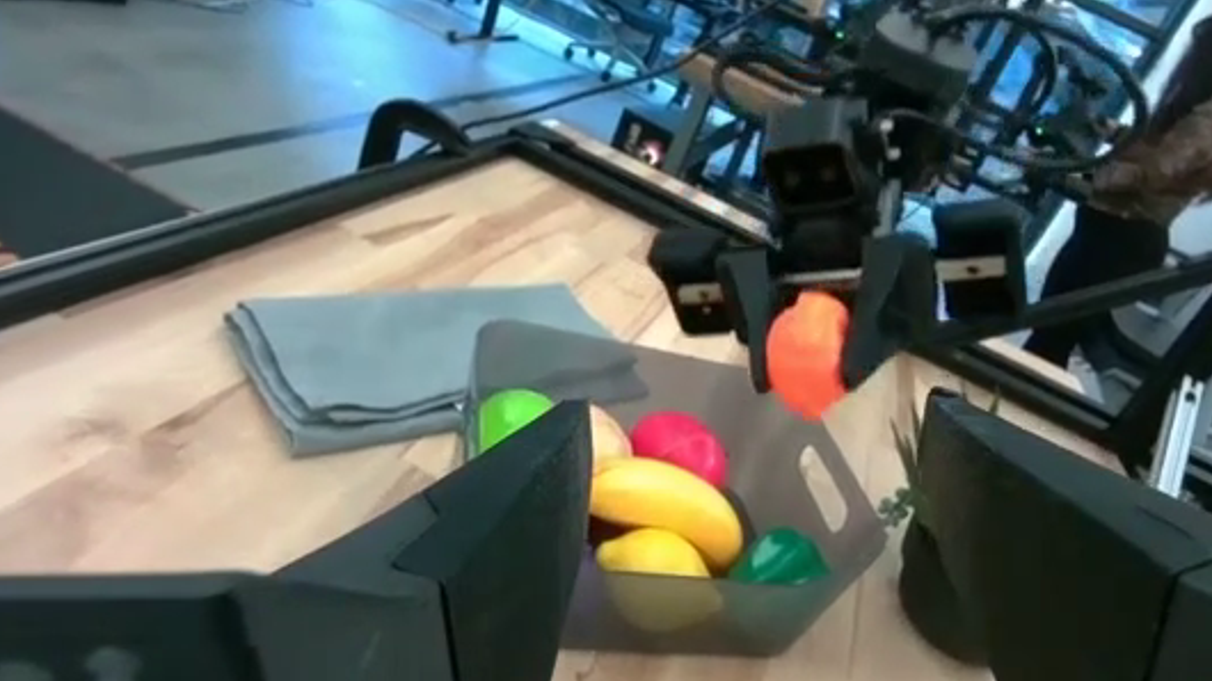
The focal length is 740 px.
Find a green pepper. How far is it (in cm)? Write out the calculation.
Location: (783, 556)
Edges: (742, 556), (822, 556)
Size in pixels = 822 - 742 = 80 px
Actual size ≈ 3.9 cm
Depth = focal length × actual size / size in pixels = 740 × 3.9 / 80 = 36.1 cm
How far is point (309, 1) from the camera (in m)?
4.033
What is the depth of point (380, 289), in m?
0.508
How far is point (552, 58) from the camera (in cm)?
476.6
